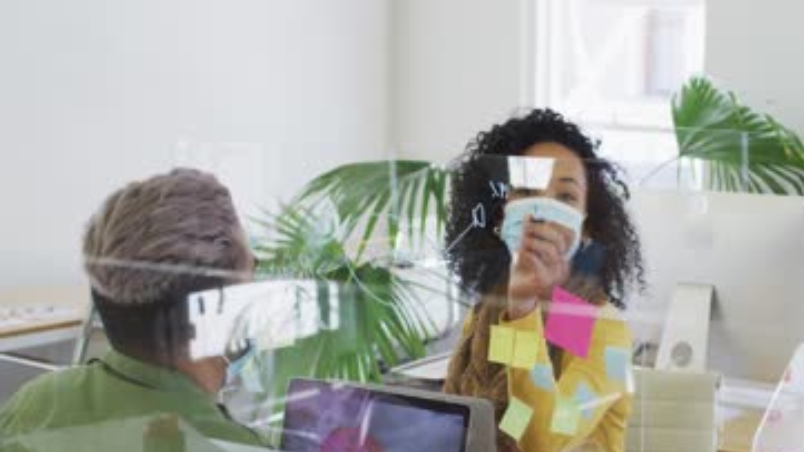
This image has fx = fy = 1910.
Question: Camera-to-computer monitor located at (x=736, y=272) range? [cm]
Answer: 433

Question: Camera-to-blue face mask located at (x=542, y=214) range? [cm]
Answer: 373

Question: Camera-to-point at (x=731, y=337) range? [cm]
Answer: 418

Question: Camera-to-point at (x=571, y=413) range? [cm]
Answer: 375

Question: Camera-to-point at (x=208, y=401) range? [cm]
Answer: 358

